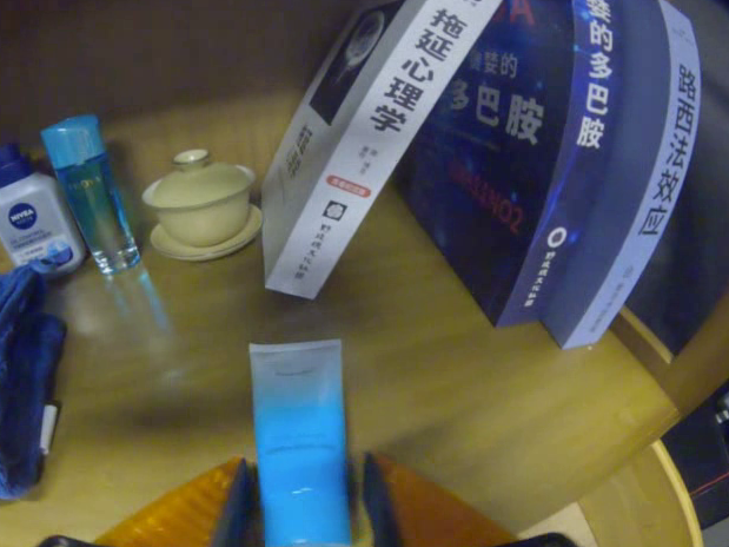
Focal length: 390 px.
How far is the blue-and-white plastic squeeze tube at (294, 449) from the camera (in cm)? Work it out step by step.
Real size: about 3.4 cm
Edges: (256, 452), (346, 445)
Size in the image = sqrt((346 - 256)^2 + (452 - 445)^2) = 90 px
Depth = focal length * real size / size in the image = 390 * 3.4 / 90 = 14.7 cm
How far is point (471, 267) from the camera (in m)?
0.225
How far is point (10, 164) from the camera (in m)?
0.193
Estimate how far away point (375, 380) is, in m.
0.187
